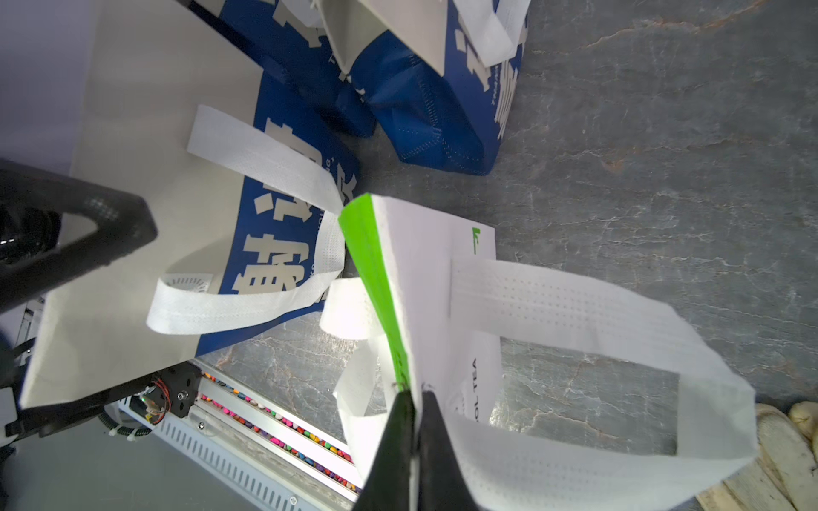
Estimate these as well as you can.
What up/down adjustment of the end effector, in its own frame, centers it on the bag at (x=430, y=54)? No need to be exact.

Approximately 11 centimeters up.

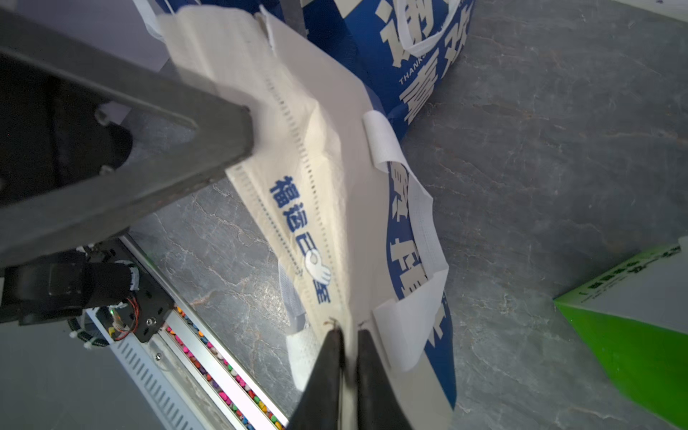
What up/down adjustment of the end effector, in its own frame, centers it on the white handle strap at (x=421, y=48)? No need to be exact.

Approximately 11 centimeters up.

